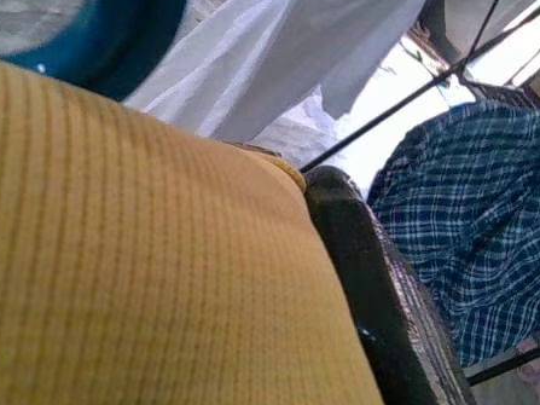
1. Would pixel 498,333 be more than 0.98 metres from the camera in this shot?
nope
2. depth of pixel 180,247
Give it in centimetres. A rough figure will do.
6 centimetres
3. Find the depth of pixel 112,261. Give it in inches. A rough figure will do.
2 inches
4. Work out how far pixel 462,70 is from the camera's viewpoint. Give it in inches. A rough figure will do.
43 inches
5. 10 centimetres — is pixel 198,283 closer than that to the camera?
yep
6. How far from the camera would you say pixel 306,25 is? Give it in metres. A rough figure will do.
0.65 metres
